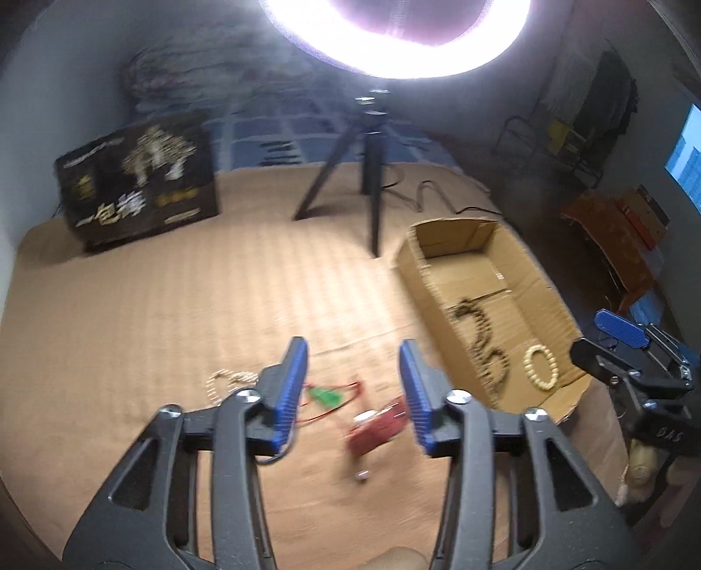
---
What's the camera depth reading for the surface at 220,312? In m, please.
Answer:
Approximately 0.259 metres.
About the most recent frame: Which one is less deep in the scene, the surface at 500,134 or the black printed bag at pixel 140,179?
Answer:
The black printed bag at pixel 140,179.
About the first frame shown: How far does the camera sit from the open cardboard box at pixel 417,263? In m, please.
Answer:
Approximately 0.268 metres.
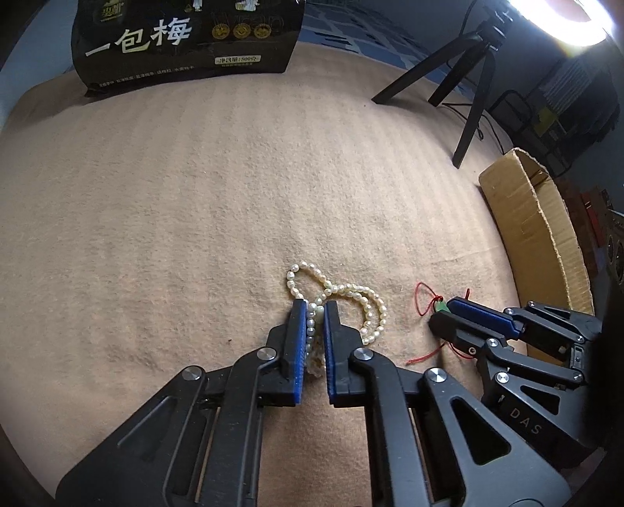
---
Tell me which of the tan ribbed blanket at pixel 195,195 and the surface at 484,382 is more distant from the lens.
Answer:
The tan ribbed blanket at pixel 195,195.
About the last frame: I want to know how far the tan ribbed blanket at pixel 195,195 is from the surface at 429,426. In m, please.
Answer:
Approximately 0.160 metres.
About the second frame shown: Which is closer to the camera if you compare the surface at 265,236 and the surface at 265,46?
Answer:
The surface at 265,236.
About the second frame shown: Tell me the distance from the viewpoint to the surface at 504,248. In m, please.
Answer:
Approximately 0.197 metres.
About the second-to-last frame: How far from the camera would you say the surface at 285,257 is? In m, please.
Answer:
Approximately 0.320 metres.
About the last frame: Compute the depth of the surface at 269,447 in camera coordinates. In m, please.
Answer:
Approximately 0.090 metres.
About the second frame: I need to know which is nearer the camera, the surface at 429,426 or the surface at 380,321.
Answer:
The surface at 429,426.
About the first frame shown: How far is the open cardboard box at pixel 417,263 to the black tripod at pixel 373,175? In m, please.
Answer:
Approximately 0.117 metres.
